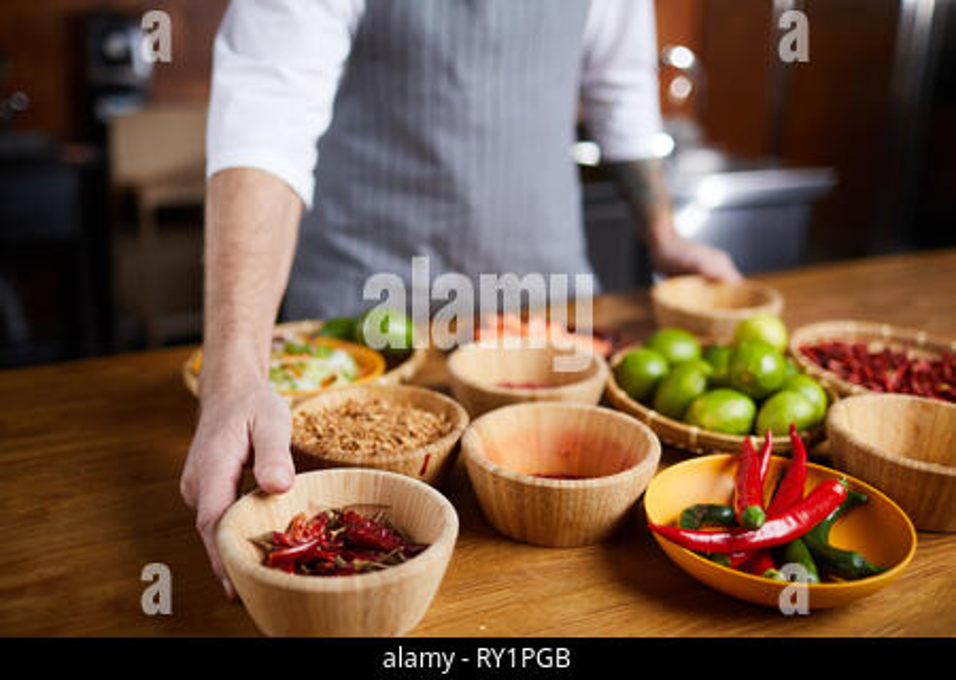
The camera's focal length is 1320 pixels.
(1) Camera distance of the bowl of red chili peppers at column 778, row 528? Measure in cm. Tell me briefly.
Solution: Close to 85.1 centimetres.
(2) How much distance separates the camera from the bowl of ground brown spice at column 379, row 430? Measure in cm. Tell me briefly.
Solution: It's 93.6 centimetres away.
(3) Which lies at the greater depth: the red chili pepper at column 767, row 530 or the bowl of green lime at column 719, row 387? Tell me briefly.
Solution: The bowl of green lime is further.
